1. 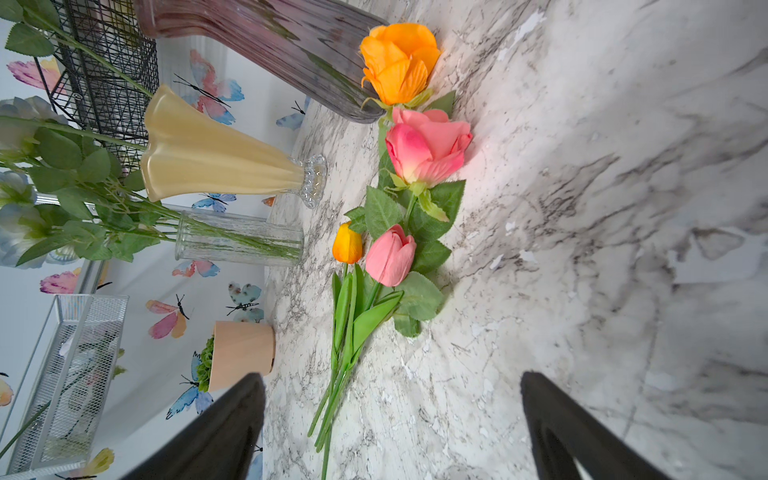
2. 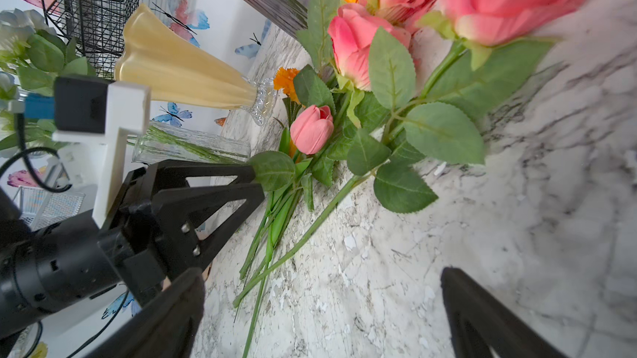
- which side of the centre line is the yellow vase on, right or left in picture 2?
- left
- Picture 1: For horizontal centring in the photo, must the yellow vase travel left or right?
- right
